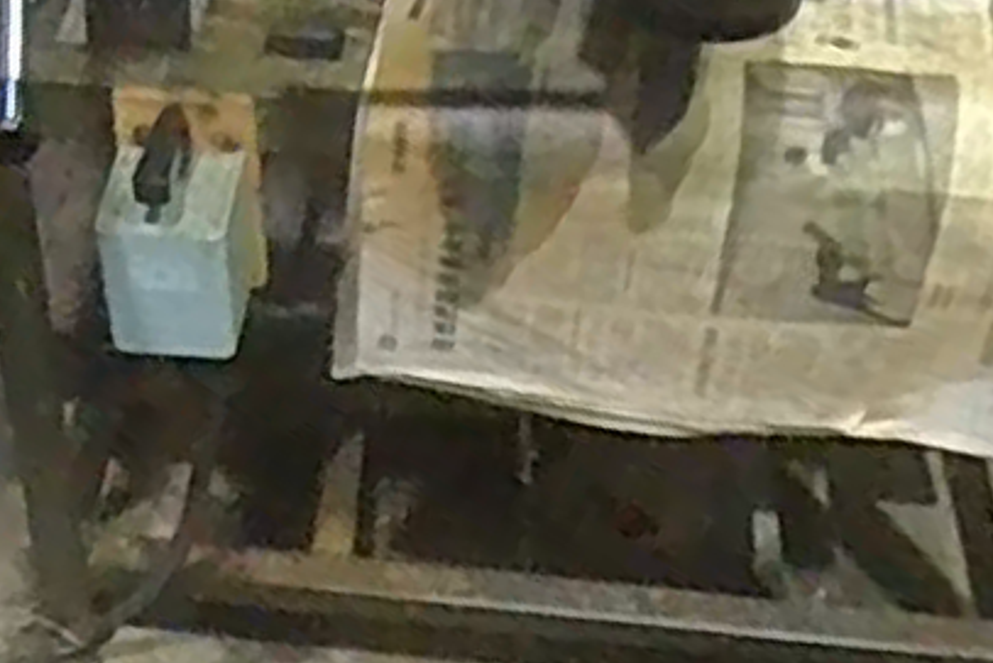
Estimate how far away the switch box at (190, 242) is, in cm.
109.1
